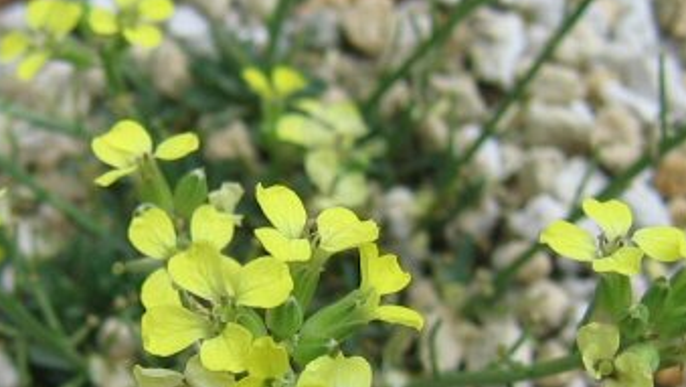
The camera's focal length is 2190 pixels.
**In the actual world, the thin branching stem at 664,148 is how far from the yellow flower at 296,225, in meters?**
0.072m.

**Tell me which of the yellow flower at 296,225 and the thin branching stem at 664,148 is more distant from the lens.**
The thin branching stem.

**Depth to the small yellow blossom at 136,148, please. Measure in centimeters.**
27.7cm.

